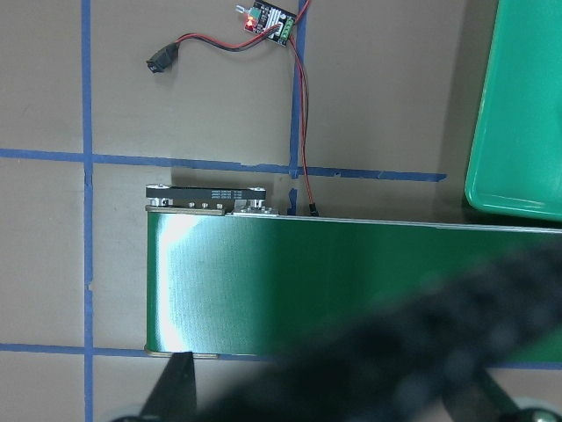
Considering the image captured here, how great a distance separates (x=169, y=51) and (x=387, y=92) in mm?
252

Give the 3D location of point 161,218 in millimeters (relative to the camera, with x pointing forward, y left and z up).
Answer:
(412, 124, -6)

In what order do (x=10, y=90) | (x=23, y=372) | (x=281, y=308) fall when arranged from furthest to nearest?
(x=23, y=372) → (x=10, y=90) → (x=281, y=308)

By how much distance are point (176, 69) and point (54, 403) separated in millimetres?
443

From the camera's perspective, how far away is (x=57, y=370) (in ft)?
1.669

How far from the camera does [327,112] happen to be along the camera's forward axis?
0.476 metres

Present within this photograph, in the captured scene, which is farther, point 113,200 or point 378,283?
point 113,200

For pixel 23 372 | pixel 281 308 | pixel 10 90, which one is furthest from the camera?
pixel 23 372

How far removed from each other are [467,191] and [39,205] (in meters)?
0.500

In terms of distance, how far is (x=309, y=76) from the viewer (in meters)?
0.469

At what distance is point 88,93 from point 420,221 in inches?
16.42

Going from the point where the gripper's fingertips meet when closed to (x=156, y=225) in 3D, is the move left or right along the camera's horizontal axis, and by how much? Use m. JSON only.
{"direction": "left", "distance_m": 0.141}

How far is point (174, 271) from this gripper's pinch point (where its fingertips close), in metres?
0.288

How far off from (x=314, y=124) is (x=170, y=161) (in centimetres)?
17.4

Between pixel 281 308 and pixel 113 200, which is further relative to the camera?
pixel 113 200

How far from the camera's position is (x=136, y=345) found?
50.7 centimetres

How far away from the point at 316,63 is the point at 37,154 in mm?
339

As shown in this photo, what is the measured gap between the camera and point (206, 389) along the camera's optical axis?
0.517 metres

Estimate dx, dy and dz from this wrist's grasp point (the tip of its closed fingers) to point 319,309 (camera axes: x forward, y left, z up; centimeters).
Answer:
(27.3, -2.6, -4.6)

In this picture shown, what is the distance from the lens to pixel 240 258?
1.384 feet

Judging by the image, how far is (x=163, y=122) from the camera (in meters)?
0.471

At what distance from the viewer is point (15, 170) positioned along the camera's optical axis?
472 millimetres

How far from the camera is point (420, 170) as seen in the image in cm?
48.9

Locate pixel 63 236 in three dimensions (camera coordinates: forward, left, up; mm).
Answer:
(485, 262, -29)

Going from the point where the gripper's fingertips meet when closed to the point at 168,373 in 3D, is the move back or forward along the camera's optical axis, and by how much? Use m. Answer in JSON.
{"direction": "back", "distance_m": 0.032}

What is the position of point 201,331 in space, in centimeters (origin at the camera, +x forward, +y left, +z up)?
(43.1, 8.6, -12.6)

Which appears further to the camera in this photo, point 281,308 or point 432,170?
point 432,170
